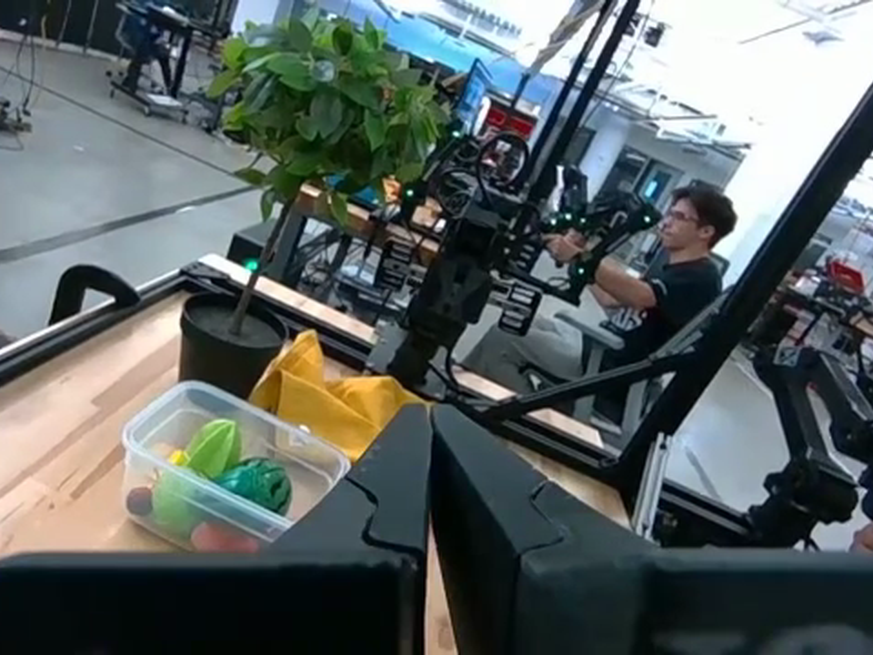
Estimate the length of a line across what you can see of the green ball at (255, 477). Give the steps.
Physical span ~ 5.5 cm
Endpoints: (233, 467), (290, 494)
Apparent span = sqrt((290 - 233)**2 + (494 - 467)**2) = 63 px
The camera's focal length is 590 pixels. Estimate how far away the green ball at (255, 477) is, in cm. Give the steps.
Depth = focal length * physical span / apparent span = 590 * 5.5 / 63 = 51.5 cm
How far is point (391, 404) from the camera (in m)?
0.780
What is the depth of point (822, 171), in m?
0.685
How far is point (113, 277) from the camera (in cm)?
73.3
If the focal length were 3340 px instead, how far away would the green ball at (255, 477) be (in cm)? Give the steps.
Depth = focal length * physical span / apparent span = 3340 * 5.5 / 63 = 291.6 cm
